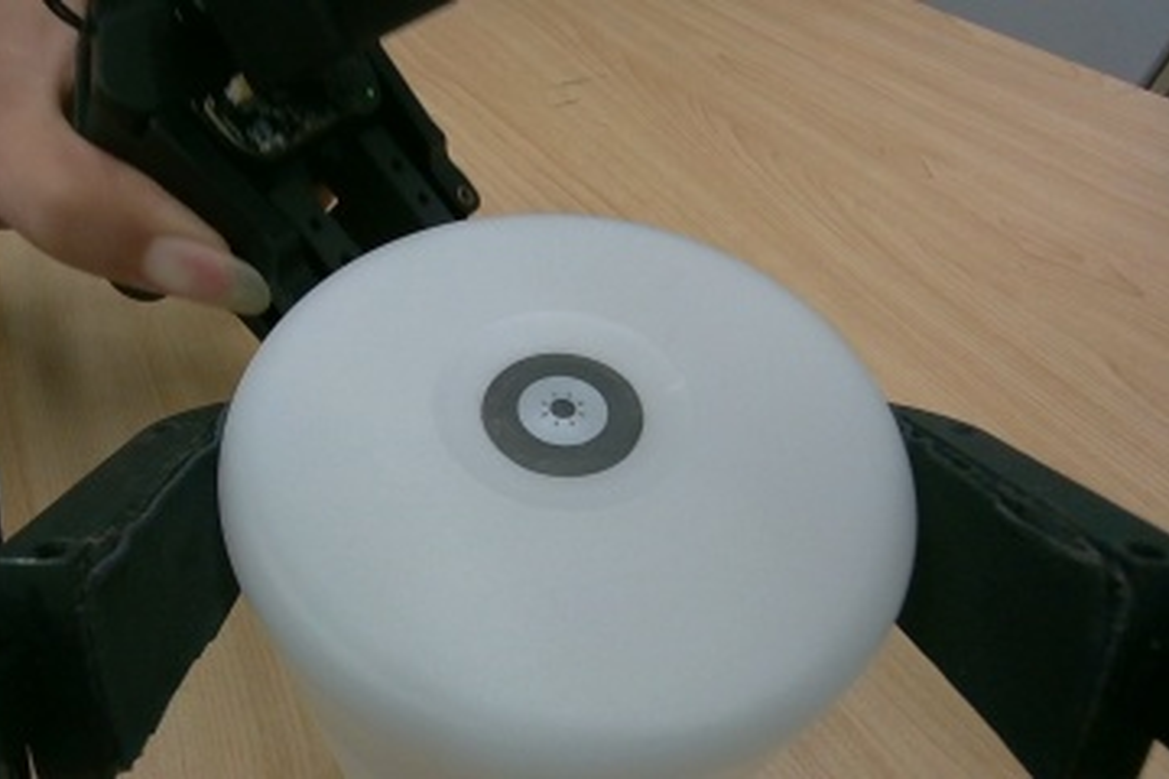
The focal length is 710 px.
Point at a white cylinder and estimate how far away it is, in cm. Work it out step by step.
Location: (569, 501)
Edge pixels: (222, 496), (910, 496)
Apparent span = 910 - 222 = 688 px
Actual span ~ 7.3 cm
Distance = focal length * actual span / apparent span = 710 * 7.3 / 688 = 7.5 cm
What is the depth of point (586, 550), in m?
0.067
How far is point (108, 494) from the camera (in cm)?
6.9
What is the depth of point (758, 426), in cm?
7.8
